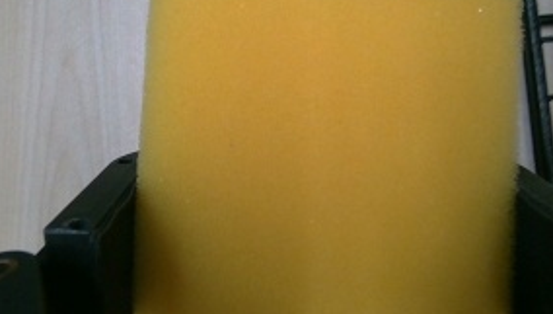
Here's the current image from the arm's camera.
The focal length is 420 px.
(1) Can you tell how far the surface at x=441, y=215 is from the camera? Use m.
Solution: 0.066 meters
(2) Depth to the surface at x=328, y=63, please. Use m.
Solution: 0.064 meters
(3) Check whether the distance from the camera to the surface at x=90, y=160 is below 0.079 meters.
Solution: no
(4) I'd like to know the distance between the surface at x=184, y=180 and the surface at x=16, y=160. Use m.
Solution: 0.149 meters
(5) What's the z-distance of the surface at x=302, y=143 from the camera? Use m.
Solution: 0.065 meters
(6) Tell me the distance from the viewpoint to the surface at x=123, y=182. Use m.
Solution: 0.071 meters
(7) Is the surface at x=184, y=180 farther from the camera than the surface at x=16, y=160?
Solution: no
